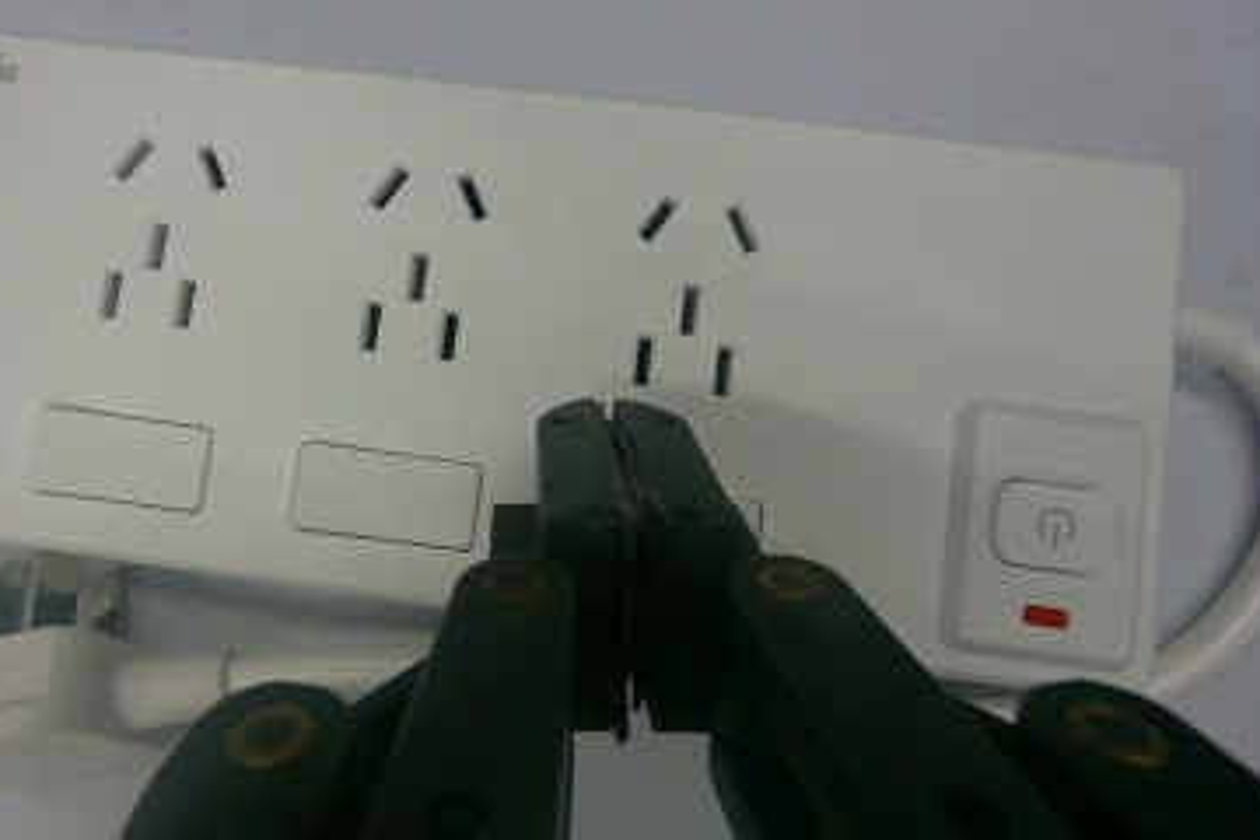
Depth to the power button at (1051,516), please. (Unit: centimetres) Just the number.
11.4
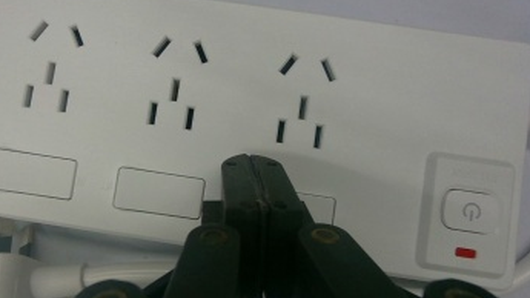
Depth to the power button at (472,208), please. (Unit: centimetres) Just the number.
10.8
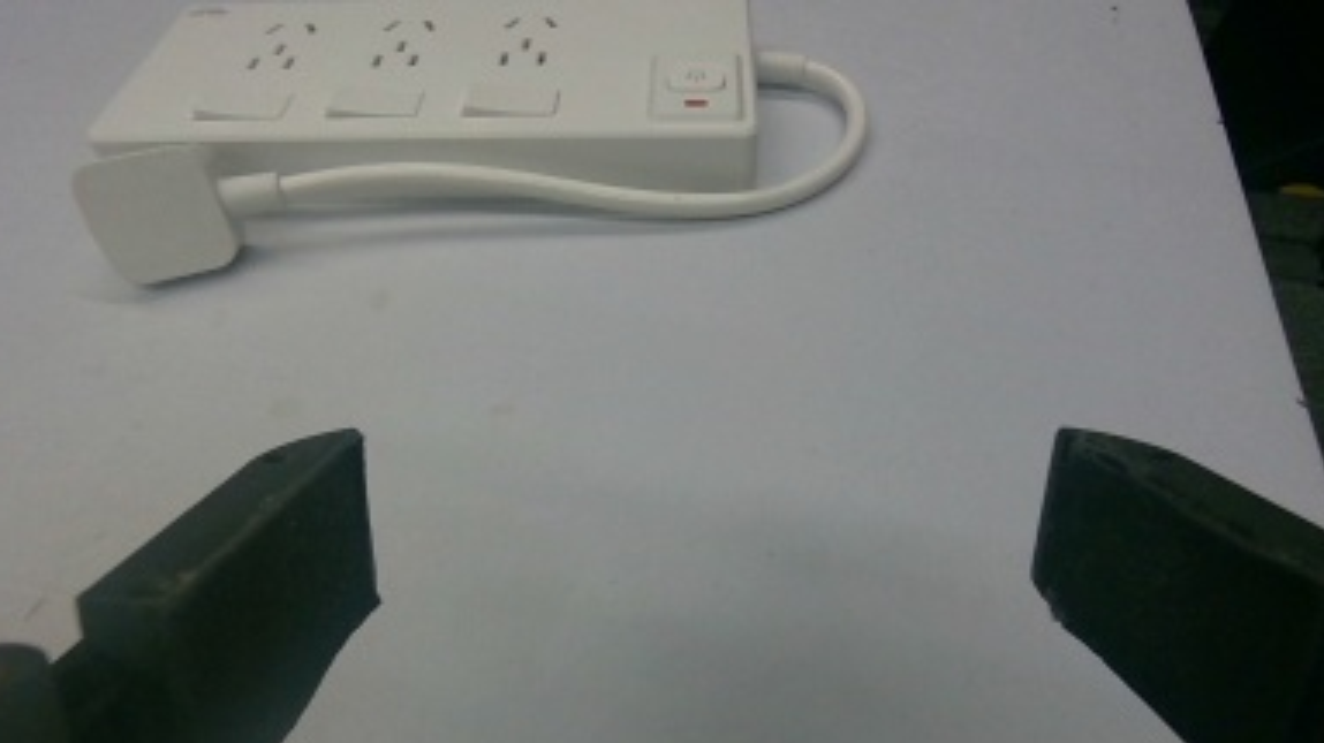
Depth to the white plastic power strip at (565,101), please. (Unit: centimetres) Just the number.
23.4
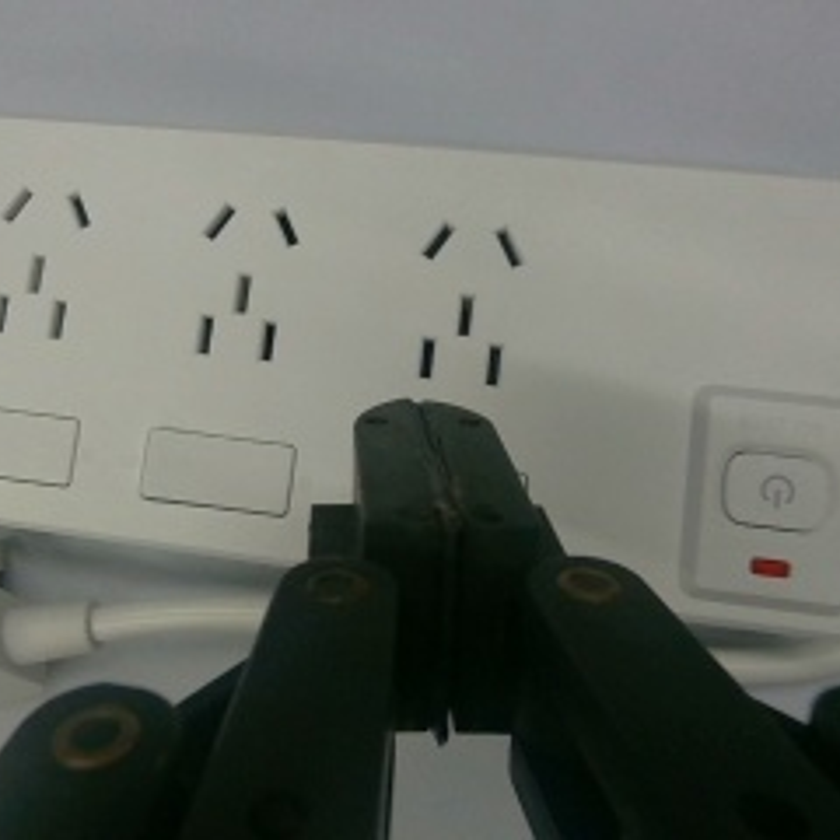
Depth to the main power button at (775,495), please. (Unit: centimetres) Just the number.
13.4
